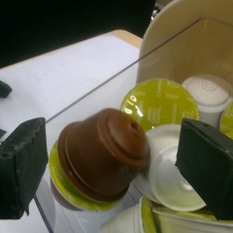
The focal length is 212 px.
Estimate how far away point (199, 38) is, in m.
0.164
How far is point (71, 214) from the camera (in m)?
0.226
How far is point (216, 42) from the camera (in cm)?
16.3
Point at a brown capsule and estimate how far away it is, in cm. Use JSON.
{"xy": [104, 153], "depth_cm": 9.7}
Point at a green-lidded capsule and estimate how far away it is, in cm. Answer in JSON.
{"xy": [158, 102], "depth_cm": 14.0}
